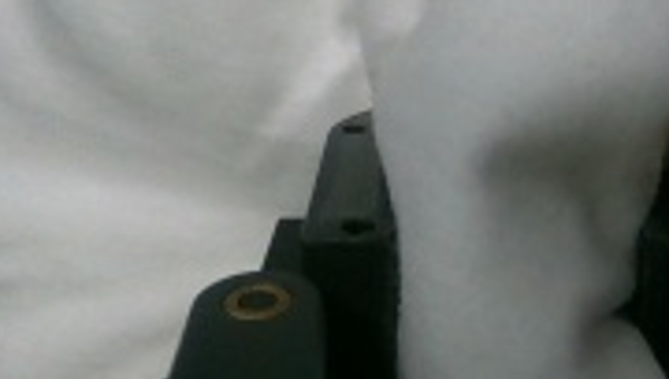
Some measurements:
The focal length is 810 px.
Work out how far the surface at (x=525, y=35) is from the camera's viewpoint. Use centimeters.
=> 6.6 cm.
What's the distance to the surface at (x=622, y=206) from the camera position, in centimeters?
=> 7.2 cm.
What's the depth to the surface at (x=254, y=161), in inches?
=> 4.4 in.
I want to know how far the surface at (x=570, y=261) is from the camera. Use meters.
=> 0.069 m.
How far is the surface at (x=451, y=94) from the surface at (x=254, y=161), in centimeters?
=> 4.7 cm.
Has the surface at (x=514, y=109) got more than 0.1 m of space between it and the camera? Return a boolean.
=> False
